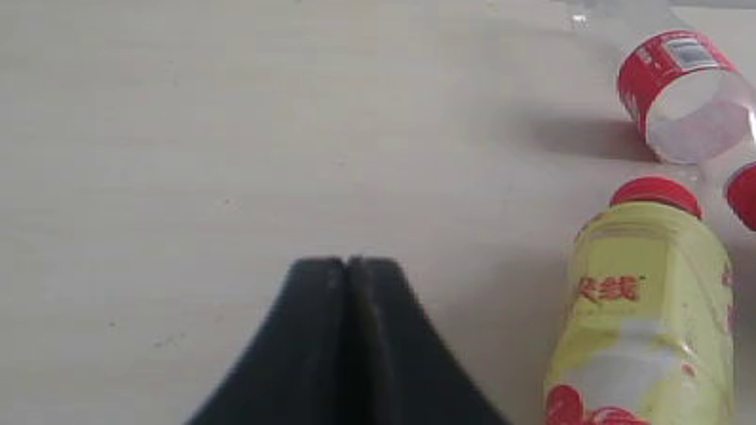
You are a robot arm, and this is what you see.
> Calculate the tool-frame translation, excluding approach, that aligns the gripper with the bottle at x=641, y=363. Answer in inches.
3.8 in to the right / 4.9 in down.
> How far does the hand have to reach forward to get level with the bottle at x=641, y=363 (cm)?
~15.8 cm.
